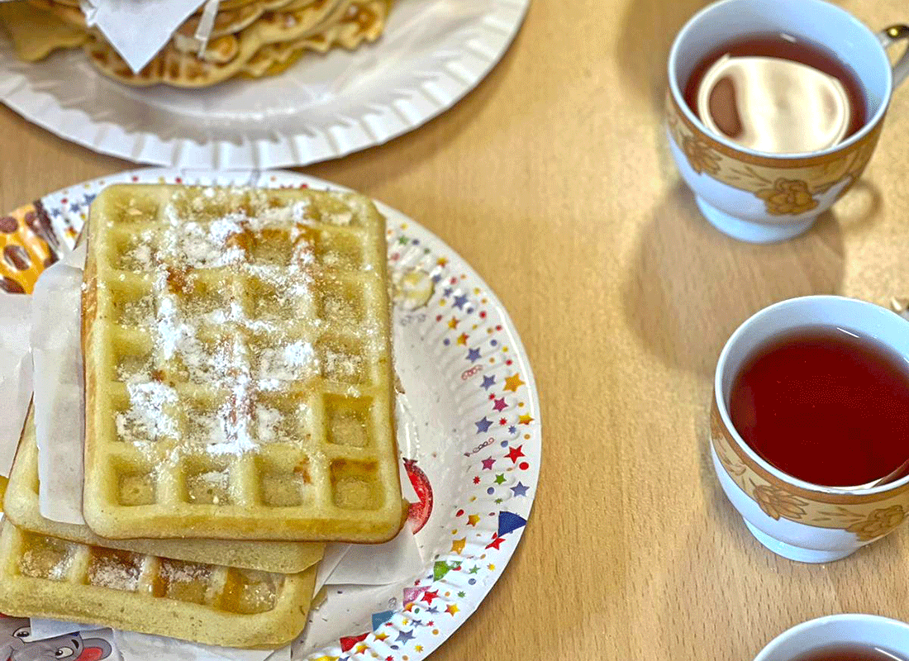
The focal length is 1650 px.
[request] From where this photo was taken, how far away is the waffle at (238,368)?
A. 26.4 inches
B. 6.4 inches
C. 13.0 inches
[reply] A
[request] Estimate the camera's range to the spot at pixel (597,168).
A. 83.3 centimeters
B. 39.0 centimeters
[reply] A
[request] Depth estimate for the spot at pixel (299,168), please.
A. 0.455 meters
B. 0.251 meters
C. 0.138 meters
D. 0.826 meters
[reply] D
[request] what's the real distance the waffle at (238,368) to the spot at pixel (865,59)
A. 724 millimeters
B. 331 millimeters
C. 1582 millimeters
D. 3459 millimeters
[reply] B
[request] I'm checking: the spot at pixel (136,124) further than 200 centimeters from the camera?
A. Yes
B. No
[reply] B
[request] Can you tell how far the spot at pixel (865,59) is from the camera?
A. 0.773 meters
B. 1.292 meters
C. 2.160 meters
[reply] A
